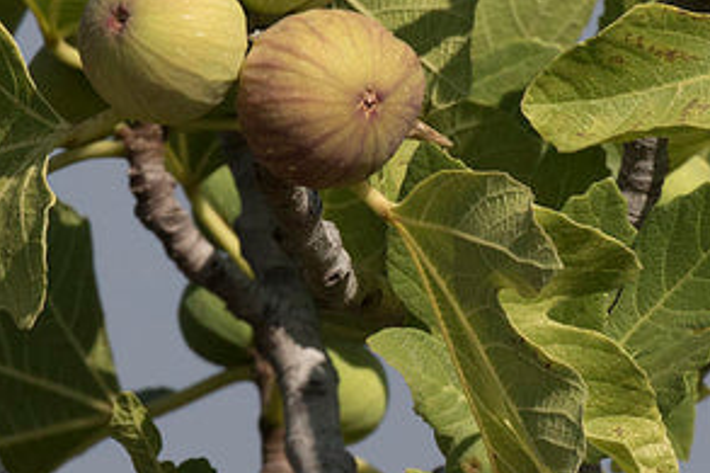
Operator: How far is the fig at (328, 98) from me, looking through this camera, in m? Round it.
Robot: The camera is 0.61 m from the fig at (328, 98).
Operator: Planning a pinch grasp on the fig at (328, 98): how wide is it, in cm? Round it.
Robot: That'd be about 4 cm.
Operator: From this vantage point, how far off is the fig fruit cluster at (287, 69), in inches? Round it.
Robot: 24 in.
